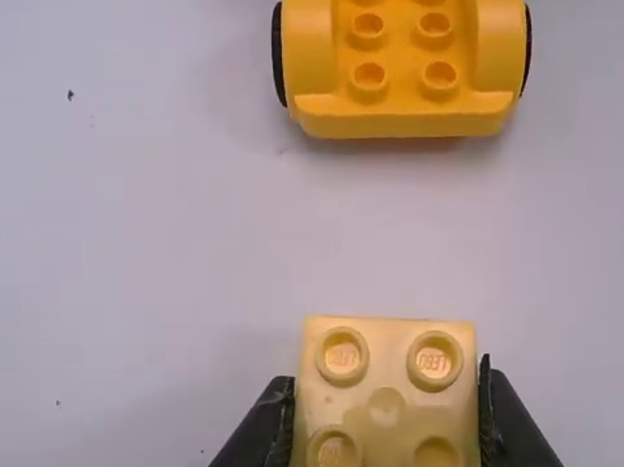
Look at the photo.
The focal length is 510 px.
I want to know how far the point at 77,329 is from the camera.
About 4.8 inches.

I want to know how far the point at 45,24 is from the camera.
About 6.5 inches.

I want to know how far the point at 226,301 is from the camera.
About 4.8 inches.

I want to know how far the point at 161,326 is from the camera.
About 4.7 inches.

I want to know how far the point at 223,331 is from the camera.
About 4.6 inches.

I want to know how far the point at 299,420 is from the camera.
About 3.5 inches.

